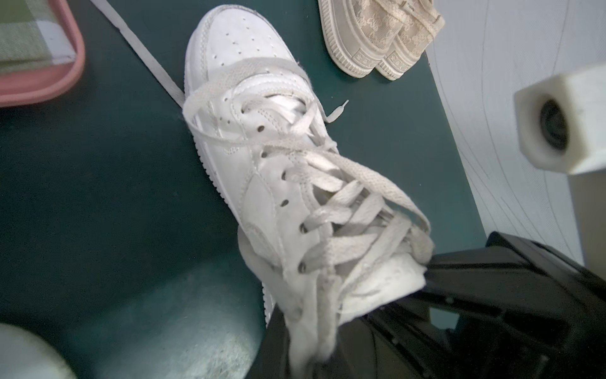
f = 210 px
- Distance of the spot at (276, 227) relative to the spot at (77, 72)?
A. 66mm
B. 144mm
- B
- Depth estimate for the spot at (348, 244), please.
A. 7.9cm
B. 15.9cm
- A
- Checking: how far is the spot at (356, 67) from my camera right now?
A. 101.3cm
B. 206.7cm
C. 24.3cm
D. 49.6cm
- C
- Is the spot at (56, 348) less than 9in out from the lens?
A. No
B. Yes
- B
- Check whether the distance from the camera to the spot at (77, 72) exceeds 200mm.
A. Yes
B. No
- B
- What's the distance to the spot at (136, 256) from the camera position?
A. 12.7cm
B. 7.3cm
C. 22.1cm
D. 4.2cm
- A
